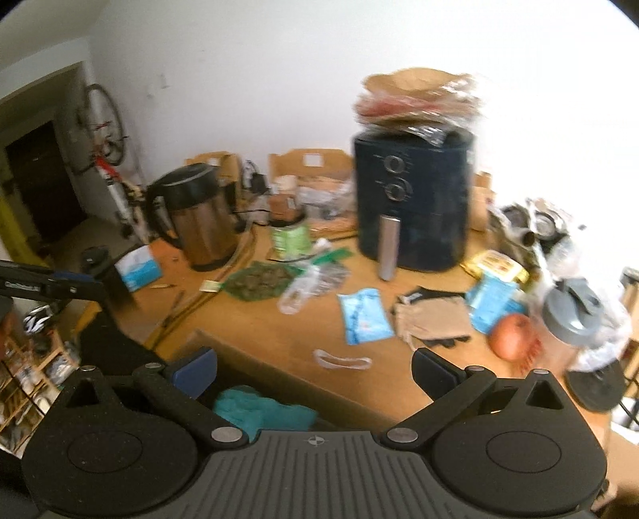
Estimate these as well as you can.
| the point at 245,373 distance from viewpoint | 29.9 centimetres |
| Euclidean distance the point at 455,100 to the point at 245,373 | 48.2 centimetres |
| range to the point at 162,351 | 52.8 centimetres |
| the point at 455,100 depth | 37.3 centimetres |
